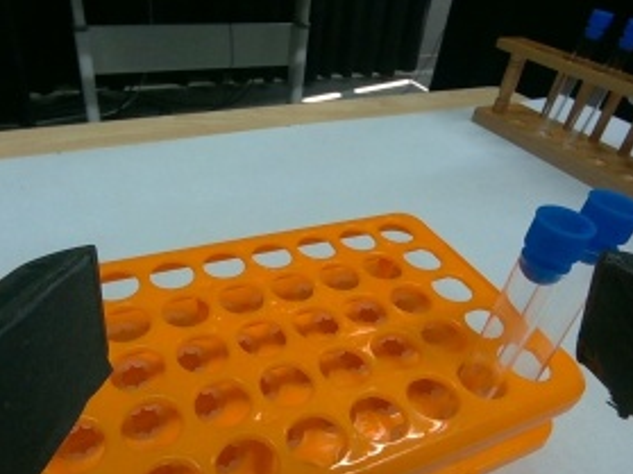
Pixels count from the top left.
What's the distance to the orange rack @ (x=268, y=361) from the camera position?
0.172 meters

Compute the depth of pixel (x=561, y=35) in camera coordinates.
1.153 meters

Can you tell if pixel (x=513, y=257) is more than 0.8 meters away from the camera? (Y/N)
N

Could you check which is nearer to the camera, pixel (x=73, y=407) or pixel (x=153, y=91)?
pixel (x=73, y=407)

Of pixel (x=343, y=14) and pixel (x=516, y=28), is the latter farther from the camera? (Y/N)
N

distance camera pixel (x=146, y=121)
0.486 meters

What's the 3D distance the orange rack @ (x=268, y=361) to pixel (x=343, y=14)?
2.457 meters

